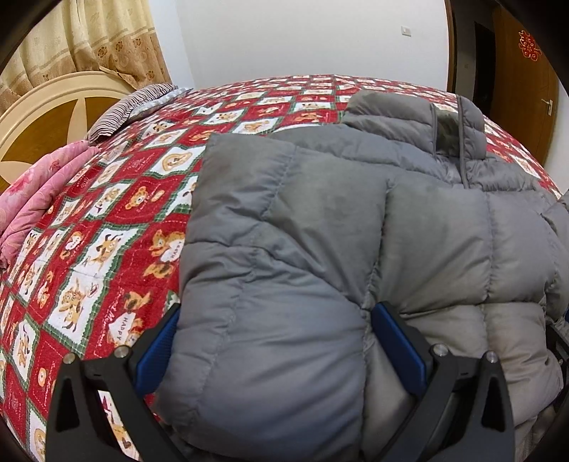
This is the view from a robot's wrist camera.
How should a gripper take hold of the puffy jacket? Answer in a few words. Gently pinch a fabric fold
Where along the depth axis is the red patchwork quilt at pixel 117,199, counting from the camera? 25.6 cm
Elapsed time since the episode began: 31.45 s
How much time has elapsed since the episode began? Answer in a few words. 31.45 s
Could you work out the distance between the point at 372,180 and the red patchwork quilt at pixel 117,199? 32.7 cm
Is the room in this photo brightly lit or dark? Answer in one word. Bright
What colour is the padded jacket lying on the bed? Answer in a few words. Grey
